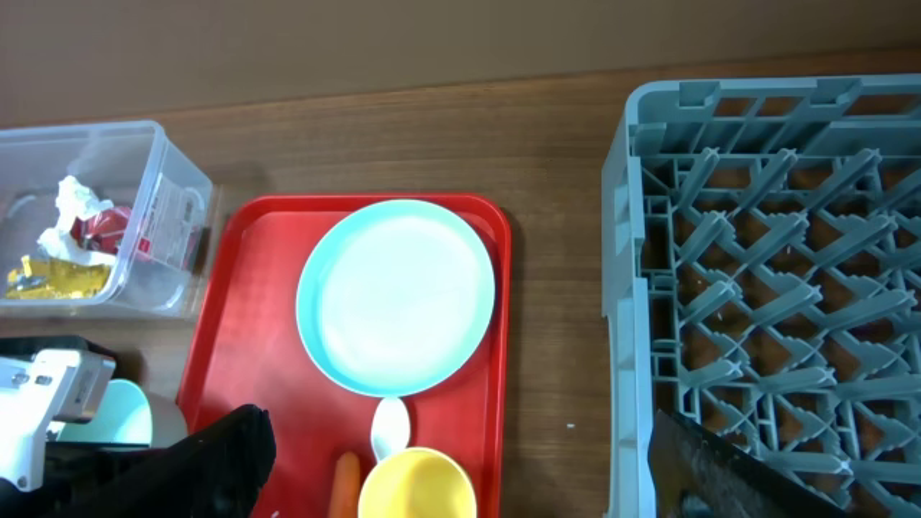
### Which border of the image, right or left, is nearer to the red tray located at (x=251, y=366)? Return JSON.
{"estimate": "left"}

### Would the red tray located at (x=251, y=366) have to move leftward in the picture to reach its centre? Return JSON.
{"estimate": "no"}

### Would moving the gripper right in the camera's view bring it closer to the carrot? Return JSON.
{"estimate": "no"}

